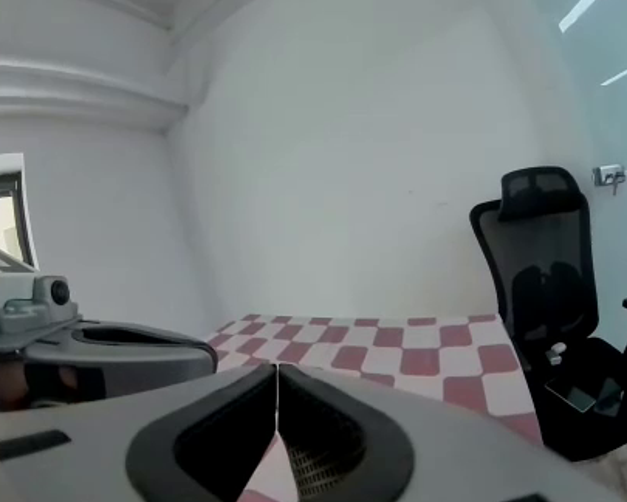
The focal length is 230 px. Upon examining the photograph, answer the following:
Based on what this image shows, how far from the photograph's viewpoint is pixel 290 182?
122.3cm

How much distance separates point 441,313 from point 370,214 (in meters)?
0.590

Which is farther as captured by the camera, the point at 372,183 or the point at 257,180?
the point at 257,180

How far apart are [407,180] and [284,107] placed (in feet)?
2.437

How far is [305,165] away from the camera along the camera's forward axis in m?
1.173

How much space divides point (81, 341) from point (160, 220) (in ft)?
5.421

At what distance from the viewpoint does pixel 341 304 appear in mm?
1267

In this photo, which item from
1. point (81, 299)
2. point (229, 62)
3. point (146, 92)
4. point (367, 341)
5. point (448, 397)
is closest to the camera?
point (448, 397)

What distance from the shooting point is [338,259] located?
122.2 cm

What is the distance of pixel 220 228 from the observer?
1.469m

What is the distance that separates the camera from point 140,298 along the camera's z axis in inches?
48.02

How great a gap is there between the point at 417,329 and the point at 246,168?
1205 millimetres

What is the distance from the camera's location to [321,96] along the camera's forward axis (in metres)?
1.057

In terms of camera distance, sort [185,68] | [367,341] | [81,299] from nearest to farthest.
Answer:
[367,341] < [81,299] < [185,68]

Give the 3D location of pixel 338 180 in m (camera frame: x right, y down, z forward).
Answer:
(0.127, -0.346, 1.132)

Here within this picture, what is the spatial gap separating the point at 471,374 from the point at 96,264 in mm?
1634

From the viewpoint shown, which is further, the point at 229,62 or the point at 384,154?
the point at 229,62

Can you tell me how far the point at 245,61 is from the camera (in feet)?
3.731

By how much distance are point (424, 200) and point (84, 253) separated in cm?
178.2

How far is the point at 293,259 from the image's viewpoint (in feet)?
4.326

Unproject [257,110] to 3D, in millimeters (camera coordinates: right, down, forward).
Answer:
(-300, -806, 1188)

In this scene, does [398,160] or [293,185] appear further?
[293,185]

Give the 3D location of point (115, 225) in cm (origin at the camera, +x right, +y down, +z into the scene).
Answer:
(-119.9, -15.6, 111.6)
